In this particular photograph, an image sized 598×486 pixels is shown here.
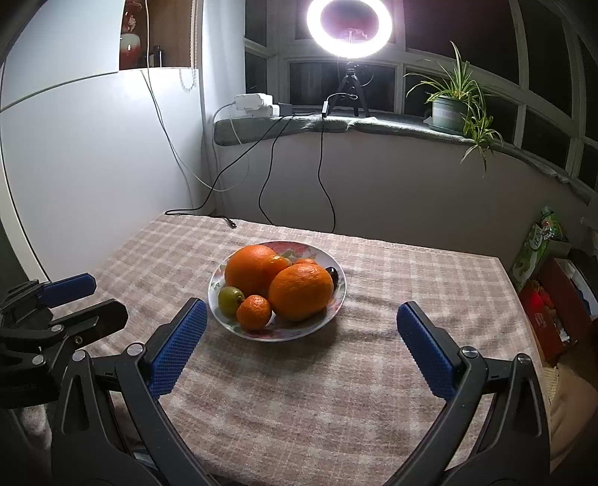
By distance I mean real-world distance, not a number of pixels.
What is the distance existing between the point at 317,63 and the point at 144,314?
56.25 inches

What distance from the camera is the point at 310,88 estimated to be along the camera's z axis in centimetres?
118.1

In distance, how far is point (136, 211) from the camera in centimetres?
46.1

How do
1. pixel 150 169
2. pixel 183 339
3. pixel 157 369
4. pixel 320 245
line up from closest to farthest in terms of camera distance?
pixel 157 369, pixel 183 339, pixel 320 245, pixel 150 169

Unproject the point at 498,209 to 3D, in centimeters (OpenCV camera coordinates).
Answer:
(63.7, -8.5, 53.5)

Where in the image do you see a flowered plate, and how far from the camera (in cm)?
[336, 306], 25.3 cm

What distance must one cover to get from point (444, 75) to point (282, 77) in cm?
95.5

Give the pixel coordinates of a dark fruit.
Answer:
(332, 276)

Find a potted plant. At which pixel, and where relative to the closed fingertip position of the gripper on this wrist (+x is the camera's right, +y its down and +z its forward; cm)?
[448,111], offset (42.3, -39.2, 35.8)

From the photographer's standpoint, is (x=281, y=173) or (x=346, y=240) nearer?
(x=346, y=240)

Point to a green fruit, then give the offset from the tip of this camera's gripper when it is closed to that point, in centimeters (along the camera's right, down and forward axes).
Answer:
(230, 301), offset (-7.9, 3.5, 11.1)

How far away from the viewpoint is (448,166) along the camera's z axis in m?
0.53

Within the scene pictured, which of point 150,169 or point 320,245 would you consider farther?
point 150,169

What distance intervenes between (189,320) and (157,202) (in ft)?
1.88

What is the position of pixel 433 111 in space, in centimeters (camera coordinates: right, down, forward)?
(40.6, -38.1, 54.1)

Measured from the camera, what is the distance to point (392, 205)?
0.64m

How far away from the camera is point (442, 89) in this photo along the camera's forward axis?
0.49 m

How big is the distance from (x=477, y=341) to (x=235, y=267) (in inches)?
13.22

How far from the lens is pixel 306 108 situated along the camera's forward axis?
1.21 m

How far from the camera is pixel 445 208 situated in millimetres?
594

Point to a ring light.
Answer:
[349, 27]

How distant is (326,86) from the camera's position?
1.16 metres
